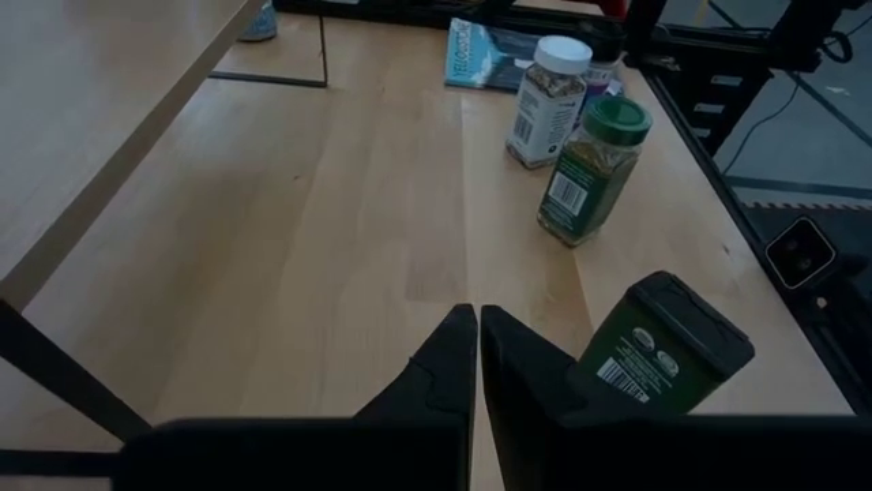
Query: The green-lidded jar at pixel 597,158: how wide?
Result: 50 millimeters
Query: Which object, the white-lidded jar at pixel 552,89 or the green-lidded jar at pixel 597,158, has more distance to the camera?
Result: The white-lidded jar
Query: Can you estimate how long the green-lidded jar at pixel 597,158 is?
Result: 109 millimeters
